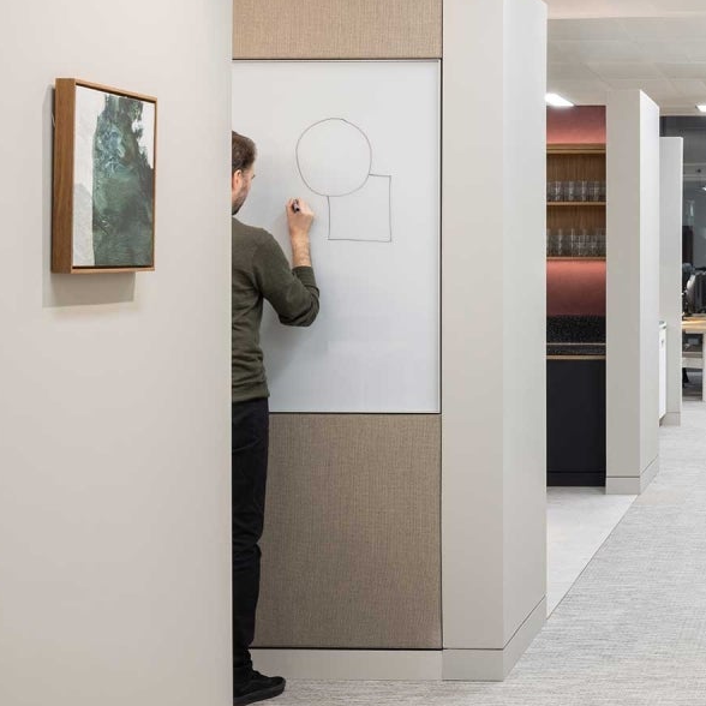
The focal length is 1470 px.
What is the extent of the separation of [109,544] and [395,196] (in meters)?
2.59

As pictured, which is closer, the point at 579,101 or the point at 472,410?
the point at 472,410

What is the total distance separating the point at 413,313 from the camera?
5094 mm

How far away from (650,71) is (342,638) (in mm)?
10258

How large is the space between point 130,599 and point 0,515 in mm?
585

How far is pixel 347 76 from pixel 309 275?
0.71 meters

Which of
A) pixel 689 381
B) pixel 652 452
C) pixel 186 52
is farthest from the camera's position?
pixel 689 381

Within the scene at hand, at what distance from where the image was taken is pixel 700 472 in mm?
10775

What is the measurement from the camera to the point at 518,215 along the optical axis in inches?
210

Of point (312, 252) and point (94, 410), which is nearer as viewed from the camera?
point (94, 410)

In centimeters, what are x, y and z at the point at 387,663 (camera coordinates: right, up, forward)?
(12, -108, 513)

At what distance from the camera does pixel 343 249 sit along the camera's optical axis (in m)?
5.12

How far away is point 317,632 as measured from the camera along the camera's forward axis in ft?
16.8

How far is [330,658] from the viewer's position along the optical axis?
16.8 feet

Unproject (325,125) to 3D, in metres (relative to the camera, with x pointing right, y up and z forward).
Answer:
(-0.09, 0.79, 5.10)

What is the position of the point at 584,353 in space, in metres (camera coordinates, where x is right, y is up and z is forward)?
(1.56, 0.00, 9.92)

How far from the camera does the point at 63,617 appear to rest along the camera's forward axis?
2.53 metres

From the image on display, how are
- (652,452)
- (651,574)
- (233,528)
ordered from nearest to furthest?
(233,528)
(651,574)
(652,452)

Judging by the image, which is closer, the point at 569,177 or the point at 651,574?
the point at 651,574

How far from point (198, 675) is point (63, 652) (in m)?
0.75

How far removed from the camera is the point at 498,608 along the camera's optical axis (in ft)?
16.8

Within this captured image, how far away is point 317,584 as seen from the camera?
5135 millimetres

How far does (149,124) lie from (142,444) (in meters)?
0.61
